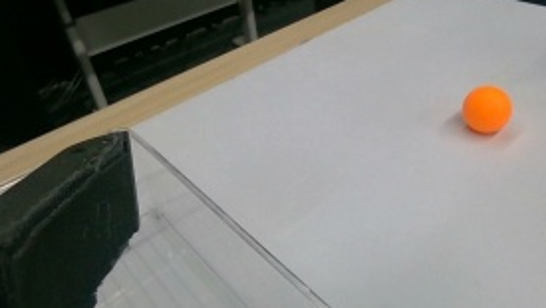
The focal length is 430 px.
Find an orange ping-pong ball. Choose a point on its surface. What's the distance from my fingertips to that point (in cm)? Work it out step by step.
Where the fingertips would meet: at (344, 148), depth ≈ 11.4 cm
Orange ping-pong ball: at (487, 104), depth ≈ 36.0 cm
Forward = object depth - fingertip depth = 36.0 - 11.4 = 24.6 cm
Right of the fingertips ≈ 14.0 cm
Down from the fingertips ≈ -2.0 cm
Total distance = √(forward² + right² + down²) = √(24.6² + 14.0² + (-2.0)²) = 28.4 cm
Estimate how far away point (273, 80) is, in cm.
48.8
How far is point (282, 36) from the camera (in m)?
0.626
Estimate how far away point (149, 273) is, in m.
0.288
